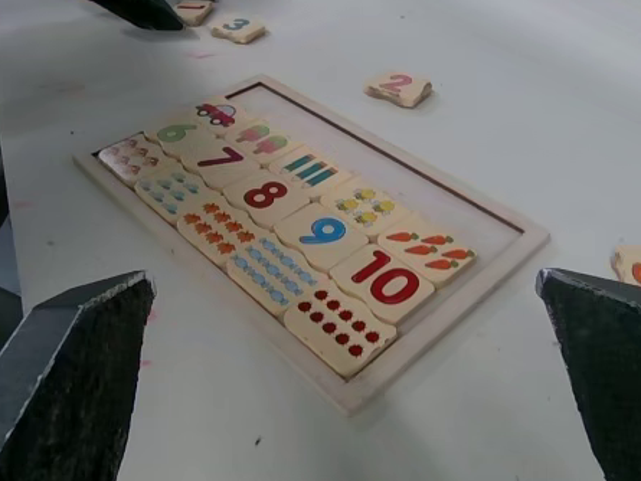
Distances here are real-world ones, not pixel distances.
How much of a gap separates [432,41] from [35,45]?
278 millimetres

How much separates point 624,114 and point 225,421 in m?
0.281

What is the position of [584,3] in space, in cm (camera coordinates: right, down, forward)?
(20.4, -18.4, 44.6)

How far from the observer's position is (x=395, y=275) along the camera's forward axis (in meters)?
0.227

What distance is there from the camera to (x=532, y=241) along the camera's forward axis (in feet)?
0.811

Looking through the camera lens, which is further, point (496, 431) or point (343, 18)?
point (343, 18)

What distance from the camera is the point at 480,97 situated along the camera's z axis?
337 mm

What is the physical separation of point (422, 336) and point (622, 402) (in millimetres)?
130

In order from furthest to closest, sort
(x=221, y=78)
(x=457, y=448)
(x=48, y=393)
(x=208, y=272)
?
1. (x=221, y=78)
2. (x=208, y=272)
3. (x=457, y=448)
4. (x=48, y=393)

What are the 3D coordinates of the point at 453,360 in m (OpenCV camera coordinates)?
(0.047, 0.043, 0.202)

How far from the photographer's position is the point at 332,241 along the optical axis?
0.241m

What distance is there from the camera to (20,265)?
9.04 inches

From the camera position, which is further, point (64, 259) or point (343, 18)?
point (343, 18)

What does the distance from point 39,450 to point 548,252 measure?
0.225m

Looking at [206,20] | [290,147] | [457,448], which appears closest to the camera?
[457,448]

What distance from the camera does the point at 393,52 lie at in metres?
0.378

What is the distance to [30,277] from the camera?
0.225m

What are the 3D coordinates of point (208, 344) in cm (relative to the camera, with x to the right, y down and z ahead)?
(-4.2, 3.8, 20.4)

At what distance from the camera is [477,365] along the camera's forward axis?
20.1cm

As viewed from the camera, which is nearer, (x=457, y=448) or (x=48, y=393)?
(x=48, y=393)

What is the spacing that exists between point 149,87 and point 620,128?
273 mm

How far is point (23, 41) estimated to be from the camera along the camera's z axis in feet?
1.280

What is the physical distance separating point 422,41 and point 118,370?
359mm
